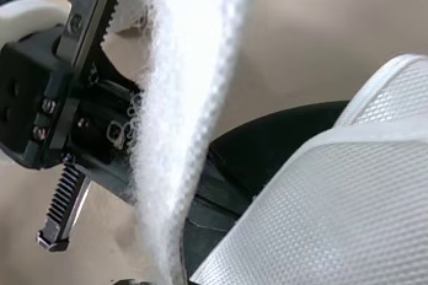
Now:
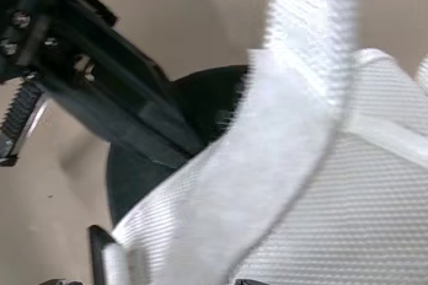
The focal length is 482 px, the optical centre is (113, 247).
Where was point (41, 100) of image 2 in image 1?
[85, 183]
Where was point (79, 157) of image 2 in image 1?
[134, 236]
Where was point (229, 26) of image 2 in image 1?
[271, 79]
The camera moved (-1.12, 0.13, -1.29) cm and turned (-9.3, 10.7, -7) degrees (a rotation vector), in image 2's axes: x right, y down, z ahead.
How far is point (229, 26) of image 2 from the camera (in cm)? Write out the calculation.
Match in image 1: (271, 79)
Lens distortion: small
Corrected for the turn = (271, 79) rotated by (9.3, -10.7, 7) degrees = (208, 12)
Parallax in x = 208 − 229 = -21 px
Pixels from centre = 208 − 113 = 95 px
Depth = (focal length × move right − pixels from centre × move ahead) ÷ parallax = (482 × (-1.12) − 95 × (-1.29)) ÷ (-21) = (-539.84 − (-122.55)) ÷ (-21) = -417.29 ÷ (-21) = 19.9 cm
